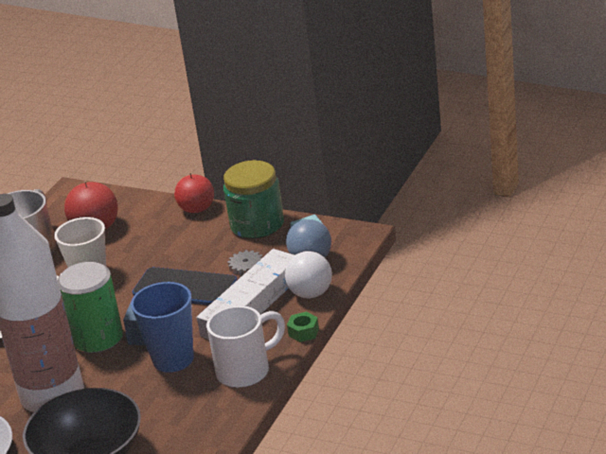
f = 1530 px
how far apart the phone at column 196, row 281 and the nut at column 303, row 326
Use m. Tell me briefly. 0.22 metres
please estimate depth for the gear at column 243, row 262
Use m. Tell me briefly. 2.27 metres.
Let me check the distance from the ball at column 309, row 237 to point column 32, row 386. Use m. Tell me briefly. Close to 0.46 metres.
